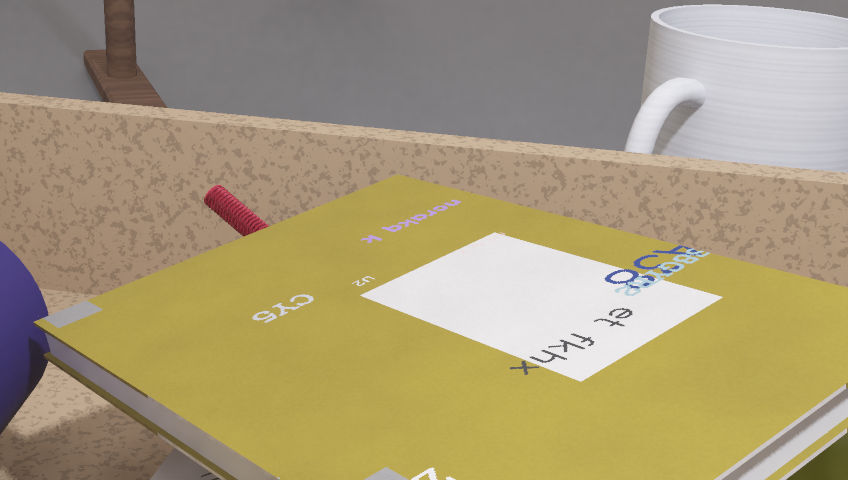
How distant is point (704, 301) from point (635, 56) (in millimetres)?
707

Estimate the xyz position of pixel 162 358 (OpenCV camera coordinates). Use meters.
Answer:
(-0.060, 0.027, 0.272)

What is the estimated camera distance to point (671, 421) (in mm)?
215

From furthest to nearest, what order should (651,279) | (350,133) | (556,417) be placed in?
(350,133) → (651,279) → (556,417)

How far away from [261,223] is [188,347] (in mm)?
94

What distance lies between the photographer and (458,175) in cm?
41.0

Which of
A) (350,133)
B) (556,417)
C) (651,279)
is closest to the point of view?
(556,417)

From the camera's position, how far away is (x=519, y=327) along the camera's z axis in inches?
10.20

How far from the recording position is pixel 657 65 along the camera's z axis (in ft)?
1.482

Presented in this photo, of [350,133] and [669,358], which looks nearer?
[669,358]

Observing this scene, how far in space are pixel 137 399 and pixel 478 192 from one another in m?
0.174

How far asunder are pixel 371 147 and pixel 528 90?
417 millimetres

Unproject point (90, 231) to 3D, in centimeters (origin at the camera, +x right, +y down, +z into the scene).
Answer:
(-12.4, -0.3, 44.4)

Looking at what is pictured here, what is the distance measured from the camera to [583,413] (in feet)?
0.729

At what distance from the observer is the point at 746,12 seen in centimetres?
49.8

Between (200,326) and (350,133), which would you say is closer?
(200,326)

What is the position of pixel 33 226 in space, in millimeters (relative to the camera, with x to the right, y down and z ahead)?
(-147, -5, 447)

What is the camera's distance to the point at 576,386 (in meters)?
0.232

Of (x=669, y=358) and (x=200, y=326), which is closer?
(x=669, y=358)

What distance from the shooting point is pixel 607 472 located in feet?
0.667

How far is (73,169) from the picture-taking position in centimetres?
43.6

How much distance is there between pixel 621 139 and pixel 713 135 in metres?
0.273

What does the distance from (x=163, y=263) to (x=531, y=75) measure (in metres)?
0.467
